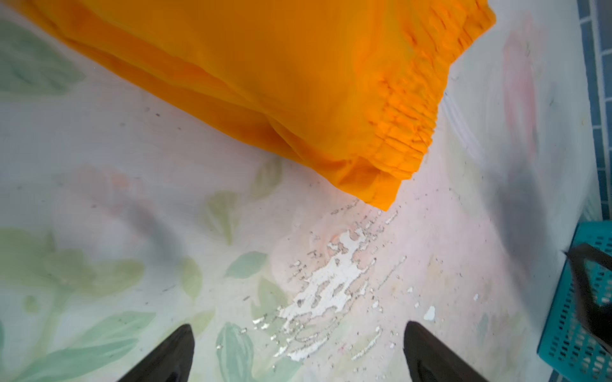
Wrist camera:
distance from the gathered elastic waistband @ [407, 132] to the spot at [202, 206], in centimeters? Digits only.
12.9

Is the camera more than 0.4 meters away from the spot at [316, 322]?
no

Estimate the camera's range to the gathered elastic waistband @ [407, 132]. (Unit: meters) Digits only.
0.131

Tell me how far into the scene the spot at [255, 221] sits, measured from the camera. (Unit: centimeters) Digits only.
13.9

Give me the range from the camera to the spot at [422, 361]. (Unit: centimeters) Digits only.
7.8

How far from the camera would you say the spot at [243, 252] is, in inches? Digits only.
5.4

